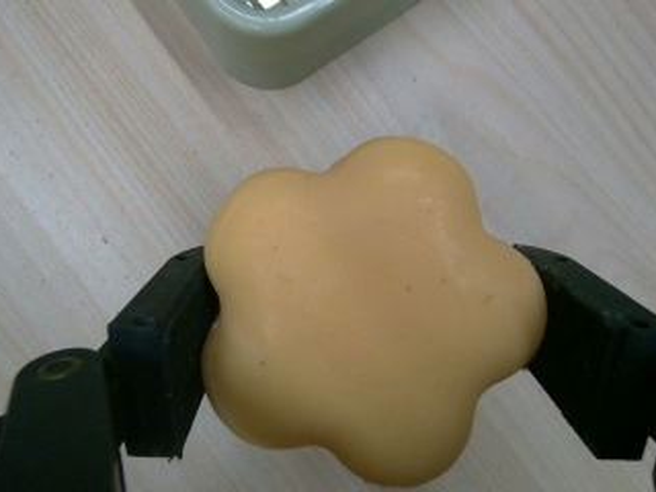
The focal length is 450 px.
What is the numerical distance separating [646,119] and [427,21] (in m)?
0.091

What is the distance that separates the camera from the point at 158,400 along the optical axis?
0.219ft

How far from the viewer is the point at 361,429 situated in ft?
0.233

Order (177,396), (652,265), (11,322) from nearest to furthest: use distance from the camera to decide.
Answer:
1. (177,396)
2. (11,322)
3. (652,265)

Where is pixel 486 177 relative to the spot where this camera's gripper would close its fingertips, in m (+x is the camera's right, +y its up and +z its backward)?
(0.049, 0.031, -0.048)

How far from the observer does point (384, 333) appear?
0.236 ft

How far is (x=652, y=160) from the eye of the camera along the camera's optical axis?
16.7cm

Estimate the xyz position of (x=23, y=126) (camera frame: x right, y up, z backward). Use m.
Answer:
(-0.102, 0.040, -0.148)

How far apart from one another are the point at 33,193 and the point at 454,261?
0.462 feet

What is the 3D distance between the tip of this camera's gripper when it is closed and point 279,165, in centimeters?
6.0

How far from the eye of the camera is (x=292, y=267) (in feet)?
0.241

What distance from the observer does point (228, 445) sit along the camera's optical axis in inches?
5.77

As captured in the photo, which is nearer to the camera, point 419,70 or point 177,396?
point 177,396

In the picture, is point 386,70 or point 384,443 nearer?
point 384,443

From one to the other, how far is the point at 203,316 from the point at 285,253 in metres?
0.021

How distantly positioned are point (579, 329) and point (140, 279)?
0.128m

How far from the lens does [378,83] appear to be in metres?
0.159

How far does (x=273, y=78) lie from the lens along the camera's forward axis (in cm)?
14.7

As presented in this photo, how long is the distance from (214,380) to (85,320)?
3.60 inches

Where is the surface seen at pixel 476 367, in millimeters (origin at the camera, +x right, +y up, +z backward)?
(24, -20, -72)

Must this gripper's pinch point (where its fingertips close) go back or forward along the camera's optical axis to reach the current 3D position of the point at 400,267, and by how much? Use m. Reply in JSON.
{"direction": "back", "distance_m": 0.040}

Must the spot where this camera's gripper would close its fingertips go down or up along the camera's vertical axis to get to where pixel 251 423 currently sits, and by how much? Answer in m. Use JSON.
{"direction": "down", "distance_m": 0.023}

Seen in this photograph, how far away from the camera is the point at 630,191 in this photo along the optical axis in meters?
0.165

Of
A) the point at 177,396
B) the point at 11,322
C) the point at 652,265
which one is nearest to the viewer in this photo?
the point at 177,396

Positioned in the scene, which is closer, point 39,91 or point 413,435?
point 413,435

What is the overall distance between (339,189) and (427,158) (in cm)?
1.6

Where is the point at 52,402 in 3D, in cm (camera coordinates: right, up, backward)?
(-3.6, -2.0, -5.7)
